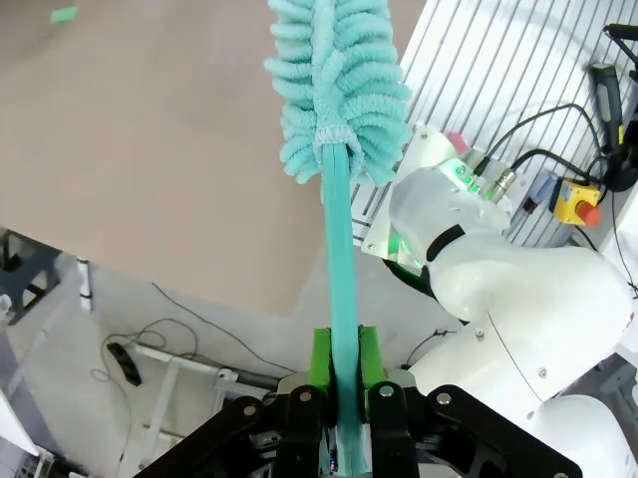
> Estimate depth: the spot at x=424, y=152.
542 mm
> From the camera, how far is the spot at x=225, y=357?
1829 mm
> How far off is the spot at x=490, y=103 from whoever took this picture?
507 mm
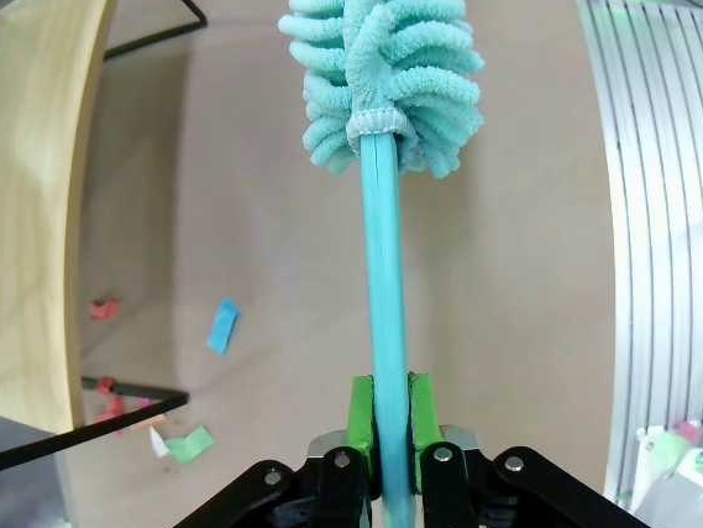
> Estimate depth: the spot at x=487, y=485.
96 mm
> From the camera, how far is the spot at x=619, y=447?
448 mm
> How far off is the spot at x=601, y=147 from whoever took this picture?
348 mm
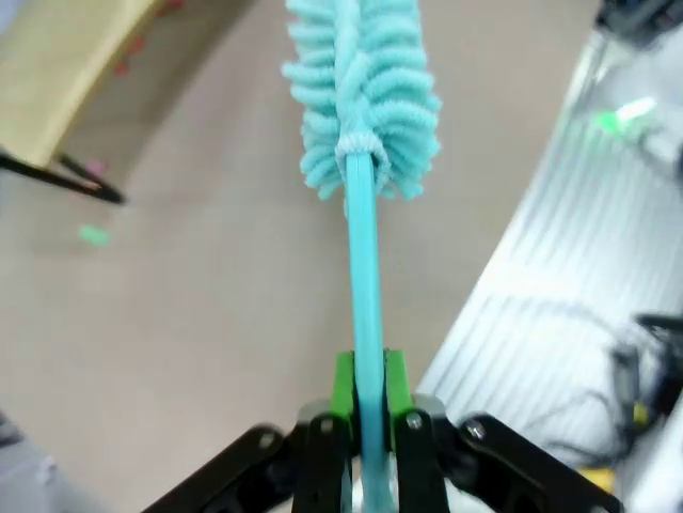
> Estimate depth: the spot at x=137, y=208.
398 mm
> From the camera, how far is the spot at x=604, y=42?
573 mm
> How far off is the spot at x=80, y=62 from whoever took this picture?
239 mm
